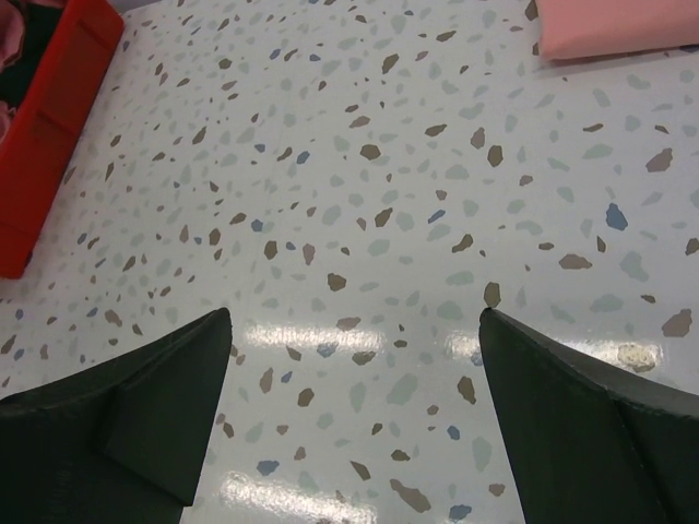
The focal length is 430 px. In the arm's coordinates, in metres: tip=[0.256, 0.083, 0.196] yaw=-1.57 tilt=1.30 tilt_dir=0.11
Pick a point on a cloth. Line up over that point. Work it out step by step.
Cloth: at (579, 27)
Going straight down, the gripper lands at: (449, 386)
Gap right in the picture ≈ 0.130 m
Gap up in the picture ≈ 0.258 m
Picture right, in the arm's axes = (cos(yaw), sin(yaw)) = (cos(-1.57), sin(-1.57)) = (0.001, -1.000)
Picture up, in the arm's axes = (-sin(yaw), cos(yaw)) = (1.000, 0.001)
Move = gap right × picture right + gap up × picture up = 0.130 × (0.001, -1.000) + 0.258 × (1.000, 0.001) = (0.258, -0.130) m
Goal = tip + move = (0.256, 0.083) + (0.258, -0.130) = (0.514, -0.047) m
Distance to move = √(0.258² + (-0.130)²) = 0.289 m
Lined up before the move (within 0.02 m)? 0.289 ≥ 0.02, so no
